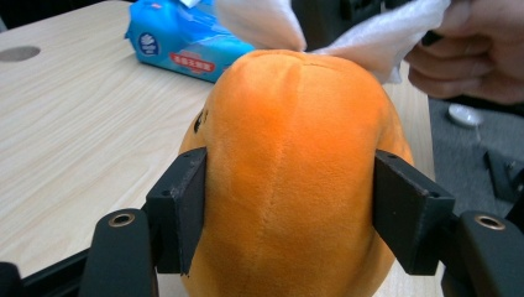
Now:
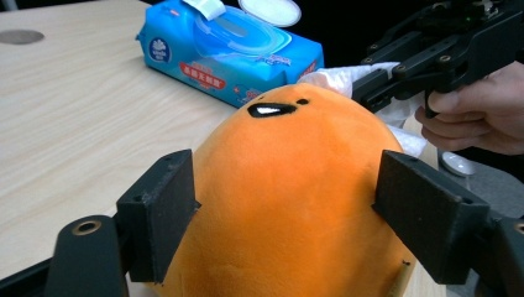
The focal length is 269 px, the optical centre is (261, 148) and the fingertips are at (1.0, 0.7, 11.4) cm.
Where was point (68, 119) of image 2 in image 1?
[77, 120]
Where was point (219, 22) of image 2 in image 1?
[200, 8]
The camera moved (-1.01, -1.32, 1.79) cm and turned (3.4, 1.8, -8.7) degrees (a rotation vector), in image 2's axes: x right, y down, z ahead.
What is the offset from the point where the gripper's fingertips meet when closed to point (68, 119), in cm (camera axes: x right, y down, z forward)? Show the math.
In image 1: (77, 120)
Lens distortion: small
Without the rotation = (77, 120) rotated by (-3.4, -1.8, 8.7) degrees = (71, 107)
Disparity in y = 107 − 119 = -12 px
Pixels from centre = 107 − 148 = -41 px
Depth = (focal length × move down − pixels from centre × move ahead) / disparity = (269 × (-1.32) − (-41) × 1.79) / (-12) = (-355.08 − (-73.39)) / (-12) = -281.69 / (-12) = 23.5 cm
Right of the camera ≈ -17.1 cm
Down from the camera ≈ -2.6 cm
From the fingertips = (right, down, depth) − fingertips = (-17.1, -2.6, 23.5) − (1.0, 0.7, 11.4) = (-18.1, -3.3, 12.1) cm
Between the fingers? no
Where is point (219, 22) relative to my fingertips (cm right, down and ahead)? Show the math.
In image 1: (200, 8)
Lens distortion: small
Without the rotation = (200, 8) rotated by (-3.4, -1.8, 8.7) degrees = (213, 19)
Disparity in x = 213 − 219 = -6 px, too small to triangulate
Depth by eye ≈ 31.0 cm
Right of the camera = (x − centre x) × depth / focal length = (219 − 261) × 31.0 / 269 = -4.8 cm
Down from the camera = (y − centre y) × depth / focal length = (22 − 148) × 31.0 / 269 = -14.5 cm
From the fingertips = (right, down, depth) − fingertips = (-4.8, -14.5, 31.0) − (1.0, 0.7, 11.4) = (-5.8, -15.2, 19.6) cm
Between the fingers? no
